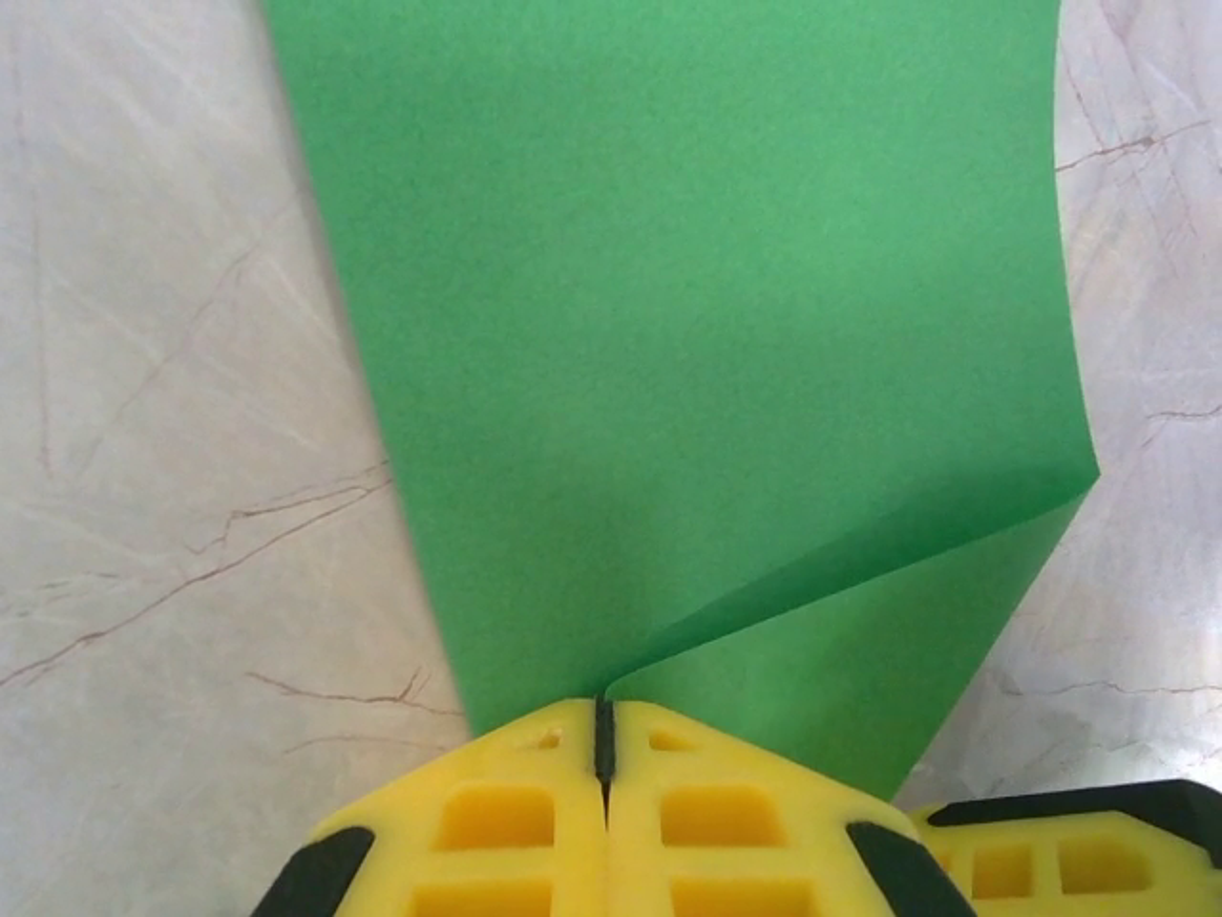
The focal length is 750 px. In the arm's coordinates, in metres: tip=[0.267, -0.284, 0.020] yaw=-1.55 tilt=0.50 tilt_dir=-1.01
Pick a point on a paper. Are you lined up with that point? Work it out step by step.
Paper: at (726, 287)
Where the gripper would land: (597, 733)
Gap right in the image ≈ 0.016 m
Gap up in the image ≈ 0.055 m
Image right, in the arm's axes = (cos(yaw), sin(yaw)) = (cos(-1.55), sin(-1.55)) = (0.021, -1.000)
Image up, in the arm's axes = (-sin(yaw), cos(yaw)) = (1.000, 0.021)
Move = gap right · image right + gap up · image up = 0.016 · (0.021, -1.000) + 0.055 · (1.000, 0.021) = (0.055, -0.015) m
Goal = tip + move = (0.267, -0.284) + (0.055, -0.015) = (0.322, -0.299) m
Distance to move = √(0.055² + (-0.015)²) = 0.057 m
Lined up (within 0.02 m)? 0.057 ≥ 0.02, so no
